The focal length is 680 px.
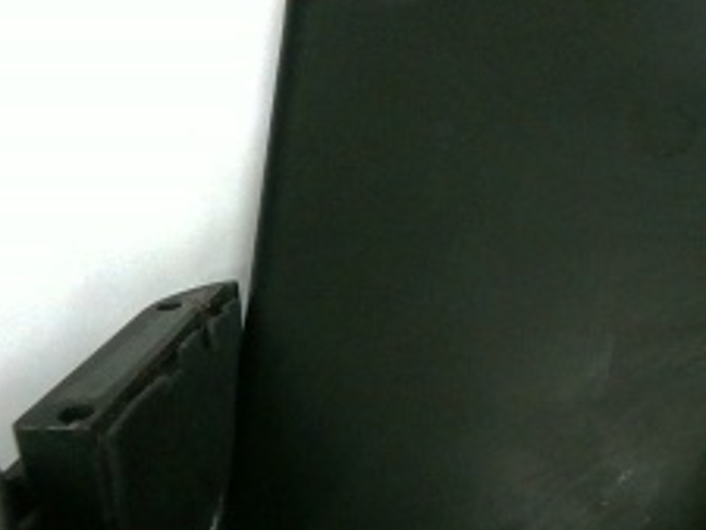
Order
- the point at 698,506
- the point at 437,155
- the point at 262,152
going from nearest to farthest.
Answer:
the point at 698,506
the point at 437,155
the point at 262,152

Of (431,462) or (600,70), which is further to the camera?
(600,70)

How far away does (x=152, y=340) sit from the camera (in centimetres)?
7.7

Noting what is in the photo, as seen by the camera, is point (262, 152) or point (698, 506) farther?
point (262, 152)

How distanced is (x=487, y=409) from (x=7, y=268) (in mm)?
79

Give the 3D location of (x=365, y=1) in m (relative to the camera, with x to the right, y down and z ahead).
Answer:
(0.002, -0.042, 0.111)

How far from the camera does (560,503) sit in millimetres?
76

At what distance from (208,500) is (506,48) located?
0.077 meters

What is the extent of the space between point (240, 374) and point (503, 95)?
0.184 ft

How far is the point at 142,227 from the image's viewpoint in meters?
0.114

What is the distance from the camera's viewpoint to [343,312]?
0.088 metres

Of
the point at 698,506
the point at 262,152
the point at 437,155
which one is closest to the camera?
the point at 698,506

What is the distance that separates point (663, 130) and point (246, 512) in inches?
3.11

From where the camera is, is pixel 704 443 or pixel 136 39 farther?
pixel 136 39

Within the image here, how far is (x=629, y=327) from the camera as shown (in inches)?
3.19

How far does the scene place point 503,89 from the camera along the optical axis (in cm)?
10.3

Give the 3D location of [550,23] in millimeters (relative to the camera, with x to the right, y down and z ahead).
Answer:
(31, -38, 105)

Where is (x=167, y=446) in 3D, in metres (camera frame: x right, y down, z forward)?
(-0.019, 0.019, 0.073)

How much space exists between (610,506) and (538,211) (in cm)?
3.8

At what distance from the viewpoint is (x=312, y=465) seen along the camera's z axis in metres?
0.084

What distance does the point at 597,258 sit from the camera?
0.084 m

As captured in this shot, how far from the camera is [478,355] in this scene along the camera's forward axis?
0.273 feet
